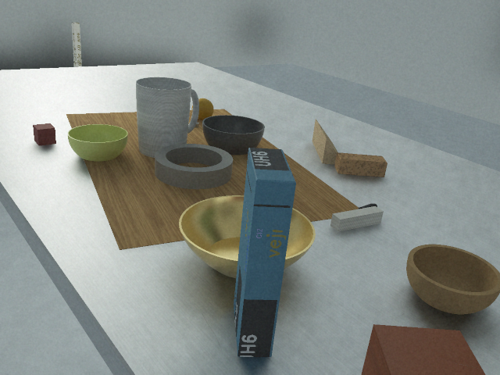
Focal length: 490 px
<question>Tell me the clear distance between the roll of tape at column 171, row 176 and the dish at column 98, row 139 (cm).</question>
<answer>5.2</answer>
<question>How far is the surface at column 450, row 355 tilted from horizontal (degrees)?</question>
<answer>0</answer>
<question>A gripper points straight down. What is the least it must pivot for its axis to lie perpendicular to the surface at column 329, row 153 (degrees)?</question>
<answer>89</answer>
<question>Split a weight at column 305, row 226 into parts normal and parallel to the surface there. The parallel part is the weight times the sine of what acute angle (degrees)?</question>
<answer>65</answer>
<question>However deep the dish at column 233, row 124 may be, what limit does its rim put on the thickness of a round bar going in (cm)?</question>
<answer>9.3</answer>
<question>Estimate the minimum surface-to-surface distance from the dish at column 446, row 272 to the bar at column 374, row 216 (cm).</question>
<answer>9.4</answer>
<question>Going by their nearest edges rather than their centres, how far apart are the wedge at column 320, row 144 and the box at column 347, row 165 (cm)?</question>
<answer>1.0</answer>
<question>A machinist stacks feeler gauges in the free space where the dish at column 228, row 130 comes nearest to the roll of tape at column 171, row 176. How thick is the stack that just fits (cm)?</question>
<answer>3.0</answer>
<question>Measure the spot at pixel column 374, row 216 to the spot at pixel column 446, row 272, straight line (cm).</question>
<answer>11.4</answer>
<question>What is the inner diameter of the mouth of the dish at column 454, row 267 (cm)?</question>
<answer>7.3</answer>
